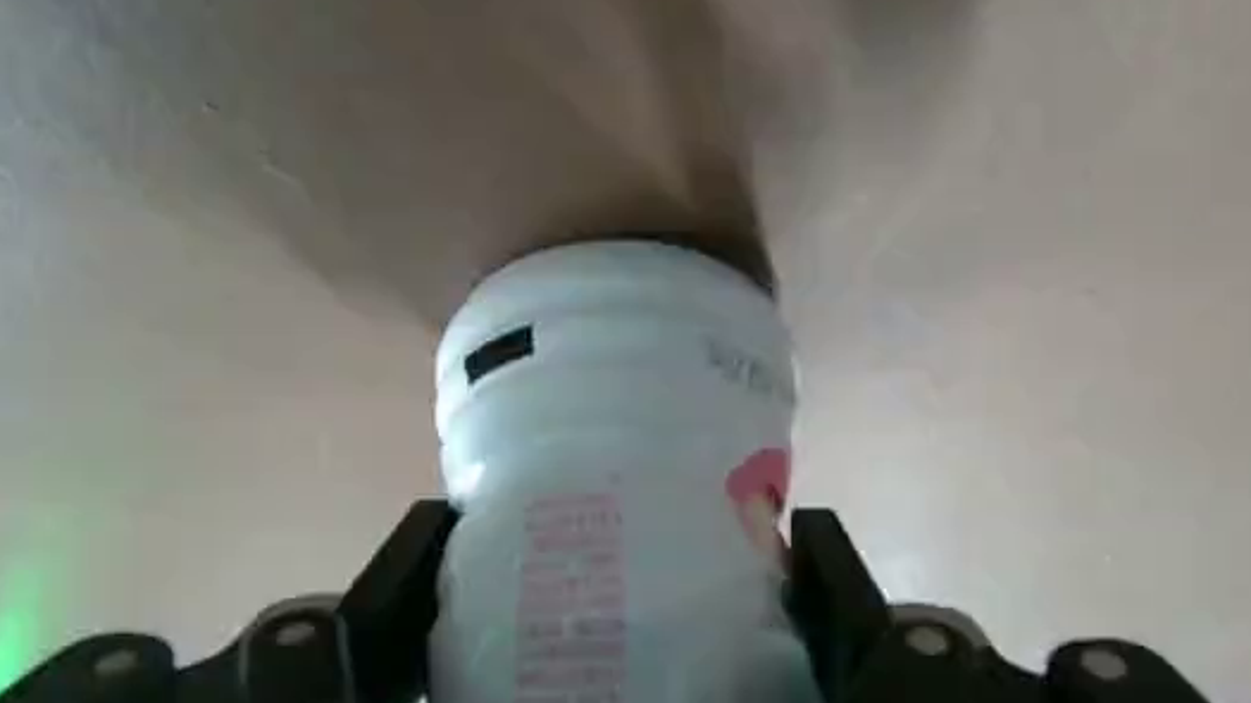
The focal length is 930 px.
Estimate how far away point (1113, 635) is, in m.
0.418
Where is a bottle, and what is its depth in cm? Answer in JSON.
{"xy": [615, 654], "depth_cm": 10.6}
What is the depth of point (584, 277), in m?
0.140
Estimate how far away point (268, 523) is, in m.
0.246
